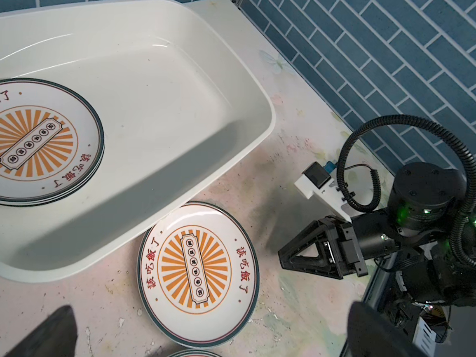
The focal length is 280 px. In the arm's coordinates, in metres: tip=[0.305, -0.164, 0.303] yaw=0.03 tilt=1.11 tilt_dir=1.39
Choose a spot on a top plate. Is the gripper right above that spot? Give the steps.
Top plate: at (21, 131)
Going straight down, the gripper lands at: (108, 349)
Gap right in the image ≈ -0.157 m
Gap up in the image ≈ 0.223 m
Image right, in the arm's axes = (cos(yaw), sin(yaw)) = (cos(0.03), sin(0.03)) = (1.000, 0.030)
Image up, in the arm's axes = (-sin(yaw), cos(yaw)) = (-0.030, 1.000)
Move = gap right × image right + gap up × image up = -0.157 × (1.000, 0.030) + 0.223 × (-0.030, 1.000) = (-0.164, 0.218) m
Target = tip + move = (0.305, -0.164) + (-0.164, 0.218) = (0.141, 0.054) m
Length of the move = √((-0.164)² + 0.218²) = 0.273 m
Lined up (within 0.02 m)? 0.273 ≥ 0.02, so no
